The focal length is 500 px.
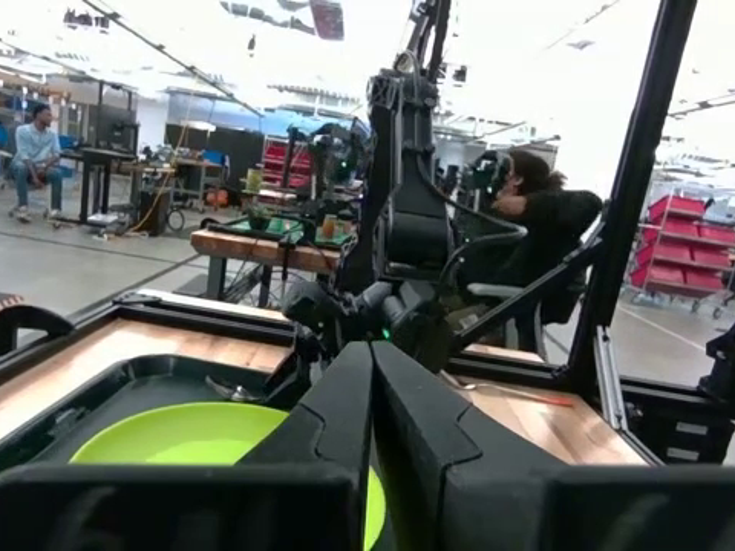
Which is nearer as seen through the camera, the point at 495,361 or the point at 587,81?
the point at 495,361

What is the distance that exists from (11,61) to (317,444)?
6889mm

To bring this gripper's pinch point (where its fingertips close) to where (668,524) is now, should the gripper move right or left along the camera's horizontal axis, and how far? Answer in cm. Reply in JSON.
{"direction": "right", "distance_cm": 2.1}

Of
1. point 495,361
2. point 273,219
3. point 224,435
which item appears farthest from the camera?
point 273,219

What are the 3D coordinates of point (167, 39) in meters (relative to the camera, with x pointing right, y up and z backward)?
(-2.161, 2.555, -5.189)

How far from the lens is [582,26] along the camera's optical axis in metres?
4.639

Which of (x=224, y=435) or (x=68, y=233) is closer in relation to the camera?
(x=224, y=435)

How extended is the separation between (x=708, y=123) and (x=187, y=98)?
530.8 centimetres

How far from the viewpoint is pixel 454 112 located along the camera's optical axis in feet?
16.676

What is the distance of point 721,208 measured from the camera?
17.327 ft

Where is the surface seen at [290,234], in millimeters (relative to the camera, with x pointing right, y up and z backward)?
(-301, 156, -1895)

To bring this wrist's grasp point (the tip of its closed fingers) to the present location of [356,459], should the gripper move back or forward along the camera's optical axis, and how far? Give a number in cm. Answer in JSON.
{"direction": "back", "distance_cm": 5.0}

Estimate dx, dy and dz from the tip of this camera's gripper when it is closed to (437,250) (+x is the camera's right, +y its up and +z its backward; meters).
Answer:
(0.067, 0.045, -0.395)

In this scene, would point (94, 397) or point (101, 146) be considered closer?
point (94, 397)

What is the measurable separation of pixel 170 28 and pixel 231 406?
18.945ft

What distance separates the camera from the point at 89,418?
18.73 inches

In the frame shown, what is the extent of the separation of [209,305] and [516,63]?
4806mm

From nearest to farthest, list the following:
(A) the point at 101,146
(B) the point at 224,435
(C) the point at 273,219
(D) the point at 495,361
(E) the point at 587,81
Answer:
1. (B) the point at 224,435
2. (D) the point at 495,361
3. (C) the point at 273,219
4. (E) the point at 587,81
5. (A) the point at 101,146

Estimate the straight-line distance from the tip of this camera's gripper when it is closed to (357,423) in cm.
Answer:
4.1

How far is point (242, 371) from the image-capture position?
0.604 meters

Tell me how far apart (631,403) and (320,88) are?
16.632 feet

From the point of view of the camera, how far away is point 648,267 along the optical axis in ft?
17.737

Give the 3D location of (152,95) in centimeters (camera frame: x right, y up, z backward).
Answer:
(-243.8, 203.7, -543.0)

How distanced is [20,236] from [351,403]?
5902 mm

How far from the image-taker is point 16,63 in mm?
5198

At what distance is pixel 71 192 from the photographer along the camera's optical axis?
5541 mm

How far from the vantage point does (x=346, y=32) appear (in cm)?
493.5
